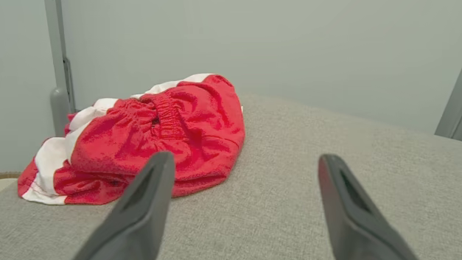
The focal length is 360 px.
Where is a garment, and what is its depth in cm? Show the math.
Pixel: (182, 119)
Endpoints: (18, 179), (242, 121)
Apparent size = sqrt((242 - 18)**2 + (179 - 121)**2) = 231 px
Real size ~ 22.9 cm
Distance from the camera = focal length * real size / apparent size = 360 * 22.9 / 231 = 35.7 cm
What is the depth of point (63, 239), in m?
0.27
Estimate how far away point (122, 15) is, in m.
0.90
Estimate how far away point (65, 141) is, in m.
0.32
